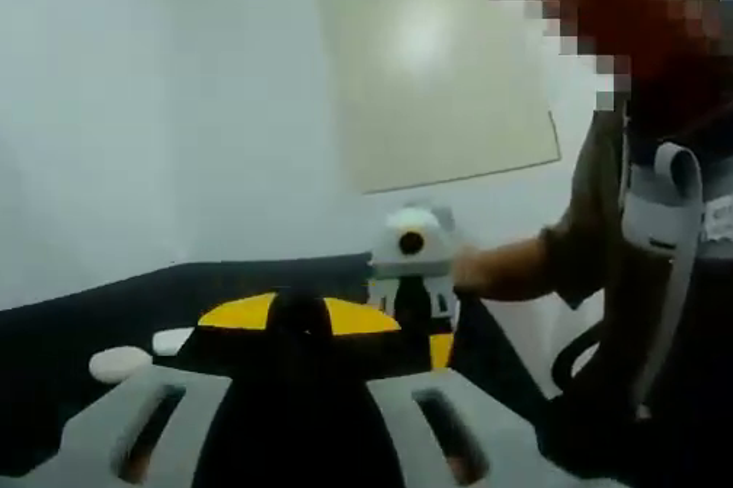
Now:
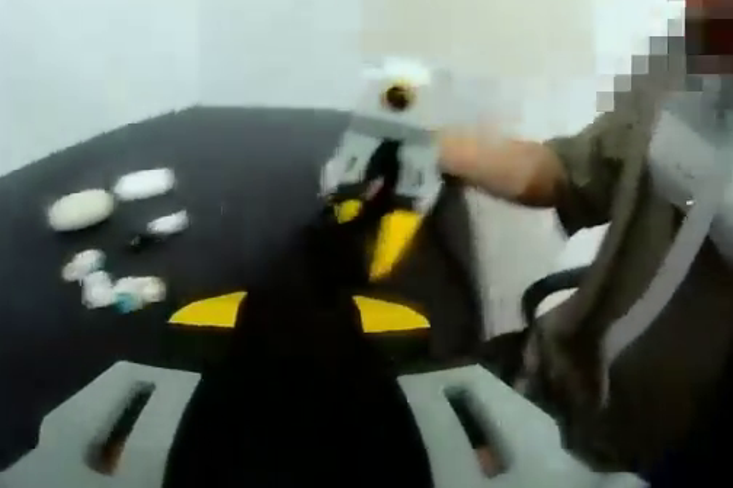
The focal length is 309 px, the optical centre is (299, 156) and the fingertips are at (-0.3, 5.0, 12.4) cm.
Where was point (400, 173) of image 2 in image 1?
[431, 304]
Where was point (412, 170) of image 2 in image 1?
[435, 297]
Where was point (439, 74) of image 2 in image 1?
[440, 213]
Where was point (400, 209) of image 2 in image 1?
[438, 332]
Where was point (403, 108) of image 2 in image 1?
[418, 249]
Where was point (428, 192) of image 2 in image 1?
[452, 311]
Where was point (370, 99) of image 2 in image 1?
[388, 248]
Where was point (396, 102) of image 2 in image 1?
[412, 246]
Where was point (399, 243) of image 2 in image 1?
[446, 357]
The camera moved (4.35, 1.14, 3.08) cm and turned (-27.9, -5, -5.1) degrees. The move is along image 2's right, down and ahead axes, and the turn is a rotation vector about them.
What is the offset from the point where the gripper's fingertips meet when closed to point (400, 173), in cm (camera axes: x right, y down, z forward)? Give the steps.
Same point in image 1: (431, 304)
Lens distortion: too large to triangulate
Estimated depth ≈ 23.6 cm
Right of the camera ≈ 8.1 cm
Down from the camera ≈ 1.3 cm
From the fingertips = (right, down, depth) − fingertips = (8.1, 1.3, 23.6) − (-0.3, 5.0, 12.4) = (8.4, -3.7, 11.2) cm
Would closing now pinch that exact spot? no
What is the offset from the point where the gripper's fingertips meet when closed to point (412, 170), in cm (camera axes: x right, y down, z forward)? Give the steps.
Same point in image 1: (435, 297)
Lens distortion: too large to triangulate
Estimated depth ≈ 23.5 cm
Right of the camera ≈ 9.0 cm
Down from the camera ≈ 1.1 cm
From the fingertips = (right, down, depth) − fingertips = (9.0, 1.1, 23.5) − (-0.3, 5.0, 12.4) = (9.3, -3.9, 11.1) cm
Would closing now pinch that exact spot? no
